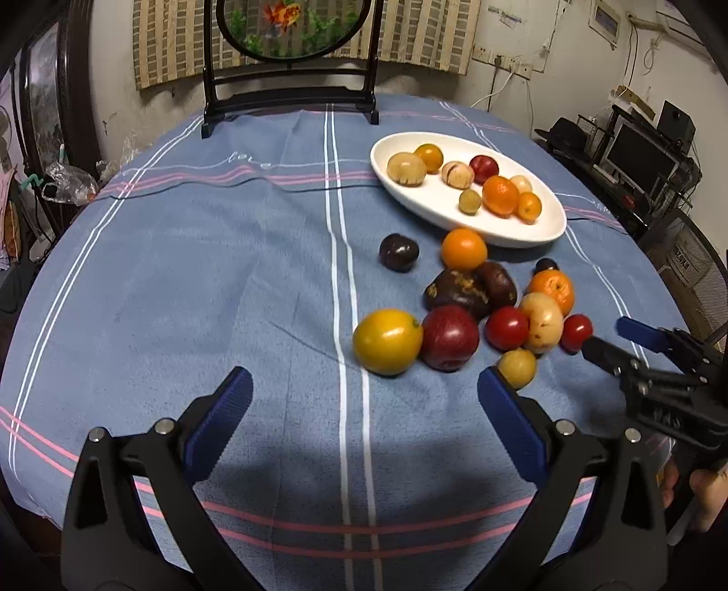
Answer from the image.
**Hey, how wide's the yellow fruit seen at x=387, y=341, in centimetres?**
3.9 cm

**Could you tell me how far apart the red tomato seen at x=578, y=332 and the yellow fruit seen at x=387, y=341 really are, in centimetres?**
15.9 cm

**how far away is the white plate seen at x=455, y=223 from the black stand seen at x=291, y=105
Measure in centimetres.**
50.7 cm

